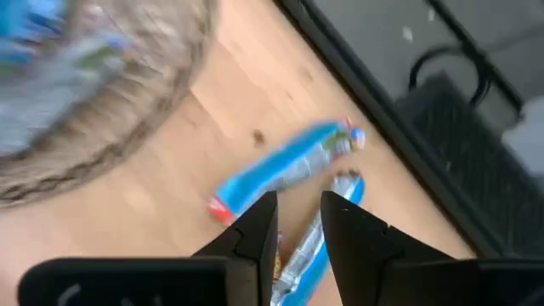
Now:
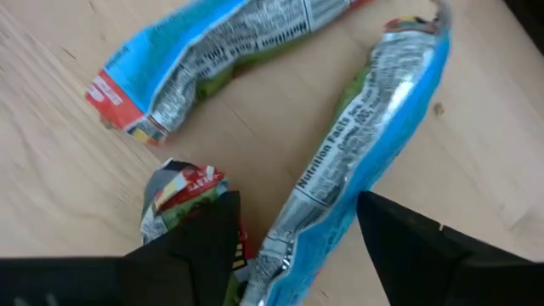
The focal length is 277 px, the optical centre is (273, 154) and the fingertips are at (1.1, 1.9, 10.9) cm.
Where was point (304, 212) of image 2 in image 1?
[302, 260]
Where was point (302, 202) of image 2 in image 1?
[300, 255]
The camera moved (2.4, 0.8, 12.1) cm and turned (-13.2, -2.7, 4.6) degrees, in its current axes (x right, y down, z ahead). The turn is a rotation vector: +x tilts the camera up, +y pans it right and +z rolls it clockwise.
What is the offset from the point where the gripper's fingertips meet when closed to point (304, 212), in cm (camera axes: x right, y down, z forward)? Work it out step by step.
In image 1: (302, 260)
Lens distortion: small, but the point shifts too little to triangulate reliably
Depth by eye ≈ 9.1 cm
Right of the camera = (x − centre x) × depth ÷ focal length = (304 − 273) × 9.1 ÷ 277 = 1.0 cm
Down from the camera = (y − centre y) × depth ÷ focal length = (212 − 154) × 9.1 ÷ 277 = 1.9 cm
From the fingertips = (right, down, depth) − fingertips = (1.0, 1.9, 9.1) − (1.1, 1.9, 10.9) = (-0.1, 0.0, -1.8) cm
Between the fingers? yes
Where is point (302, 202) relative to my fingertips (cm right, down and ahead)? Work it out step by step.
In image 1: (300, 255)
Lens distortion: small
Corrected for the turn = (300, 255) rotated by (13.2, 2.7, -4.6) degrees = (317, 185)
Shift in y = 185 − 202 = -17 px
Pixels from centre = 185 − 154 = 31 px
Depth = (focal length × move down − pixels from centre × move ahead) ÷ shift = (277 × 0.8 − 31 × 12.1) ÷ (-17) = (221.6 − 375.1) ÷ (-17) = -153.5 ÷ (-17) = 9.0 cm
Right of the camera = (x − centre x) × depth ÷ focal length = (302 − 273) × 9.0 ÷ 277 = 0.9 cm
Down from the camera = (y − centre y) × depth ÷ focal length = (202 − 154) × 9.0 ÷ 277 = 1.6 cm
From the fingertips = (right, down, depth) − fingertips = (0.9, 1.6, 9.0) − (1.1, 1.9, 10.9) = (-0.2, -0.3, -1.9) cm
Between the fingers? yes
